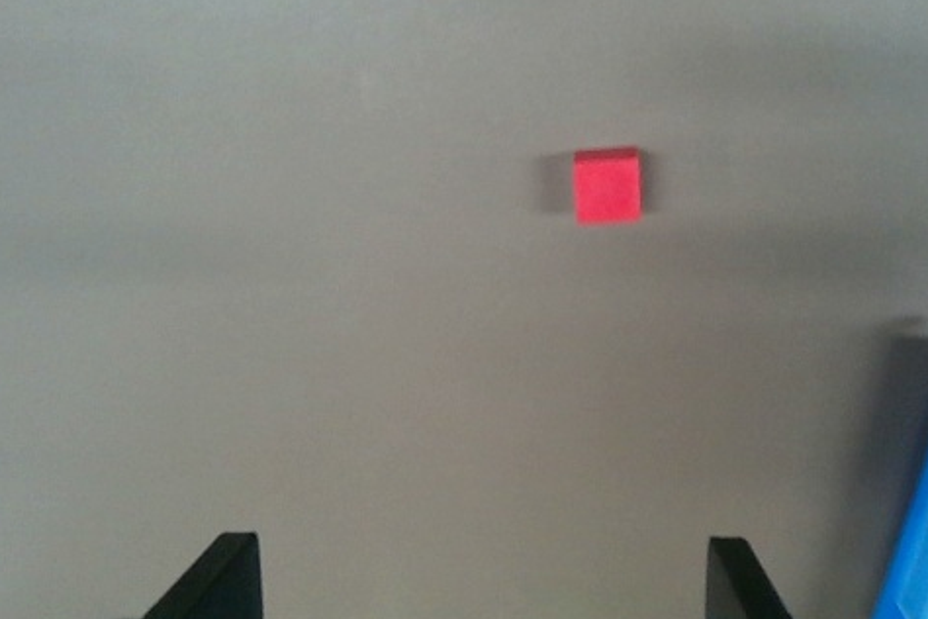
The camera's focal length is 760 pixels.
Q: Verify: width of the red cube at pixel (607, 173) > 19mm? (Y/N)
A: Y
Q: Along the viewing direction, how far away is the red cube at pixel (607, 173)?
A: 40cm
